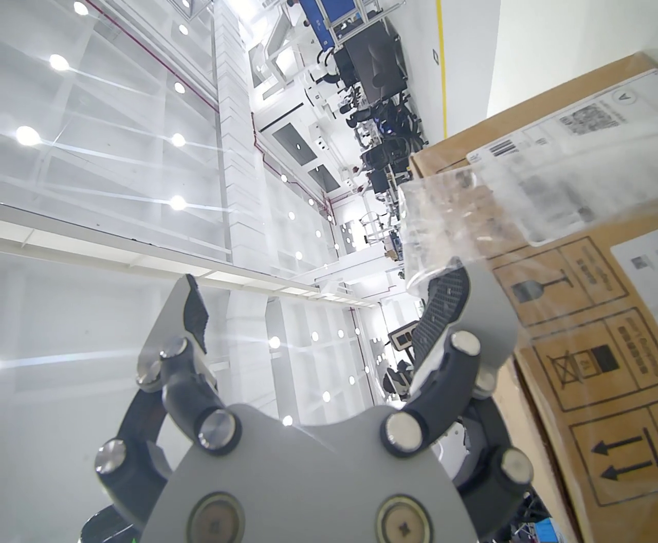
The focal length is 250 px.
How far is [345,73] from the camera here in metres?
3.507

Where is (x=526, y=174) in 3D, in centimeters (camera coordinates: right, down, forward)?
(11.2, -4.8, 12.2)

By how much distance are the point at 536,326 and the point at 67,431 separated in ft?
11.791

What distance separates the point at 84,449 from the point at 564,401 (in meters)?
3.658

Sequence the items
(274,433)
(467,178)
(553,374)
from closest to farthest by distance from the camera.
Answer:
1. (274,433)
2. (553,374)
3. (467,178)

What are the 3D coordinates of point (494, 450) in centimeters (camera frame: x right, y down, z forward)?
(4.9, 5.2, 6.2)

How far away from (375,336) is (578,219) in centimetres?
794.1

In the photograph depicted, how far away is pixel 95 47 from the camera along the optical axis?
3.134 meters

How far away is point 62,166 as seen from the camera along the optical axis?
267.6 centimetres

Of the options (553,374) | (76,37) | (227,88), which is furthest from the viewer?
(227,88)

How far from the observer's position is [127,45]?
360.7cm

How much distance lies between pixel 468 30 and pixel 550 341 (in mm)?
2409

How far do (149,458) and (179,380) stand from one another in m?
0.021

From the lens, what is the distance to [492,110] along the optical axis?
1.093ft

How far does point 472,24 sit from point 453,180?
7.398ft

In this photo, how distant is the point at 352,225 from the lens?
24.771ft

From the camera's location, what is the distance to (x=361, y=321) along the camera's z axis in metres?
7.885

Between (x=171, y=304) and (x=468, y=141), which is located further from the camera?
(x=468, y=141)

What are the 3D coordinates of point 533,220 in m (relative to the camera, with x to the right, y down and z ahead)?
(0.105, -0.021, 0.111)

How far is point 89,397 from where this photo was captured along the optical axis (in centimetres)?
235.5

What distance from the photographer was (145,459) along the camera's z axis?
0.060 m

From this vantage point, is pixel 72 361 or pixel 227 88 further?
pixel 227 88

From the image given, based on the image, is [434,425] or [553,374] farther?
[553,374]
